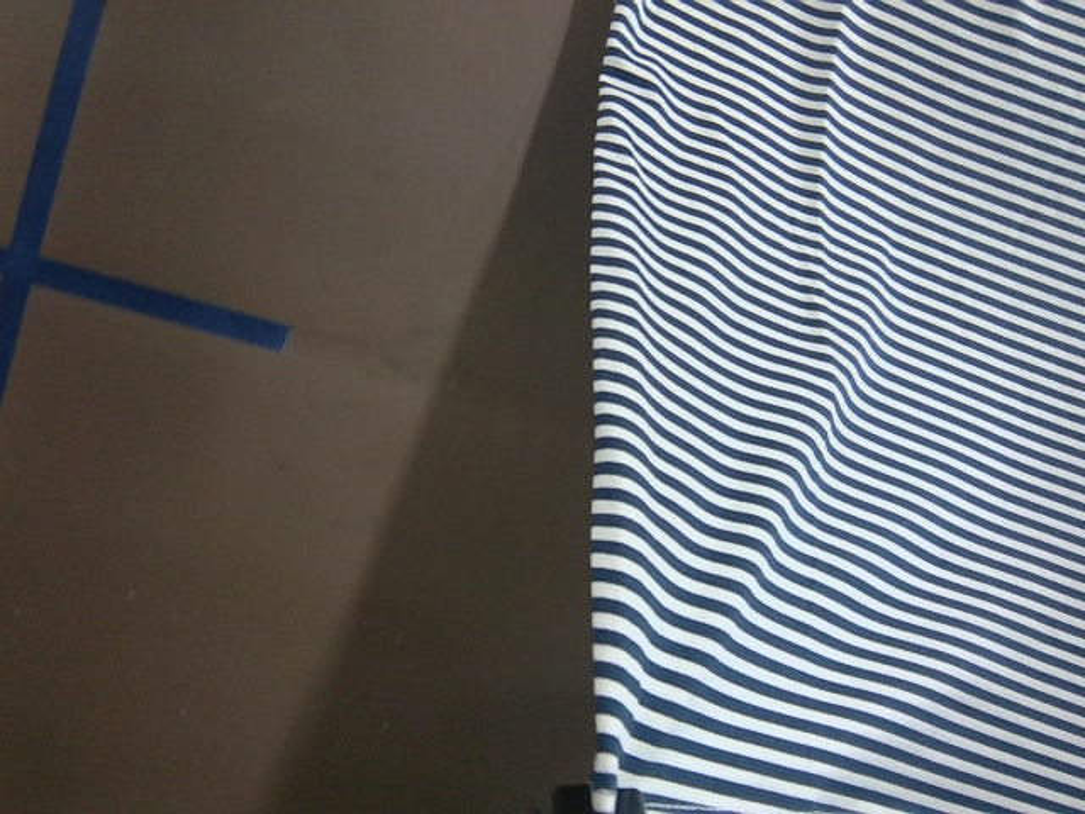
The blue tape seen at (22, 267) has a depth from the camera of 26.3 cm.
